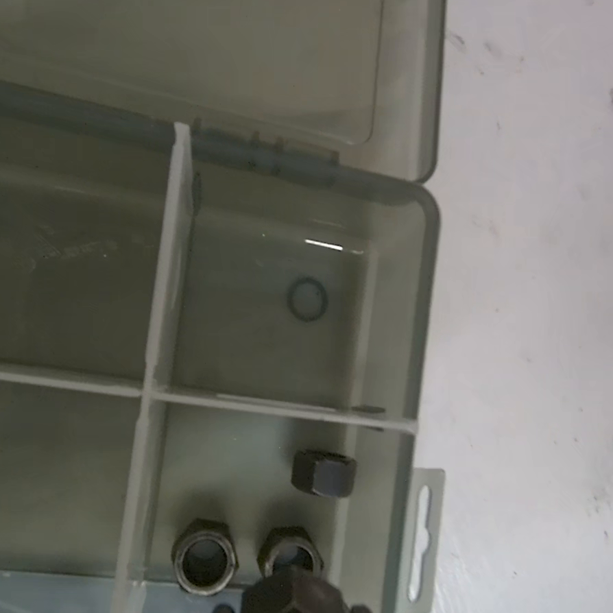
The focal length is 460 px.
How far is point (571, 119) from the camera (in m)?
0.201
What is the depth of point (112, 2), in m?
0.159
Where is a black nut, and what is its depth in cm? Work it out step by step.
Location: (321, 469)
Edges: (292, 469), (354, 477)
Size in pixels = sqrt((354 - 292)^2 + (477 - 469)^2) = 63 px
True size: about 2.1 cm
Depth = focal length * true size / size in pixels = 460 * 2.1 / 63 = 15.3 cm
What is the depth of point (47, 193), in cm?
15.6
